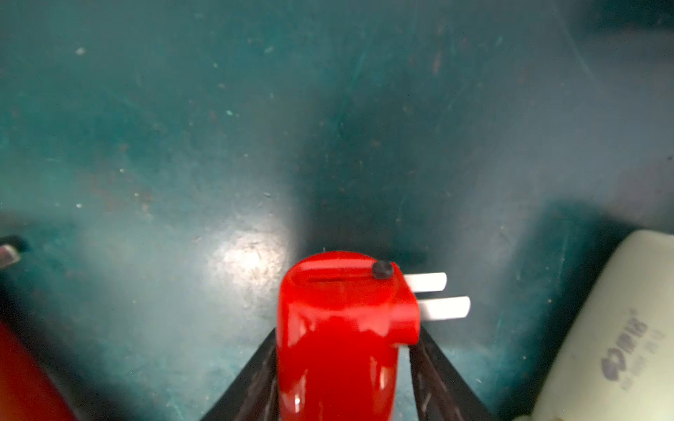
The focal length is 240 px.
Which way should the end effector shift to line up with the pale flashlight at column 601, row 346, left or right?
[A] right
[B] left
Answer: A
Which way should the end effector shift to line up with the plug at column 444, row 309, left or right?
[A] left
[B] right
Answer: B
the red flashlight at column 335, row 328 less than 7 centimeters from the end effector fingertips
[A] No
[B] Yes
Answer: B
